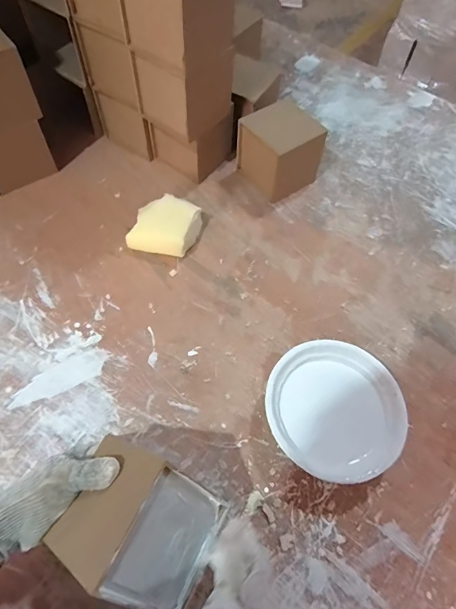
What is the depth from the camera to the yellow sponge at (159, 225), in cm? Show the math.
Opposite edges: (137, 213), (199, 237)
True size across the view ≈ 11.0 cm
Apparent size = √((199 - 137)² + (237 - 213)²) = 66 px
Focal length ≈ 380 px
Depth = focal length × true size / apparent size = 380 × 11.0 / 66 = 63.3 cm
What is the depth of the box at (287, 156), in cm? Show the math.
Opposite edges: (282, 99), (282, 200)
True size across the view ≈ 18.2 cm
Apparent size = 200 - 99 = 101 px
Depth = focal length × true size / apparent size = 380 × 18.2 / 101 = 68.5 cm
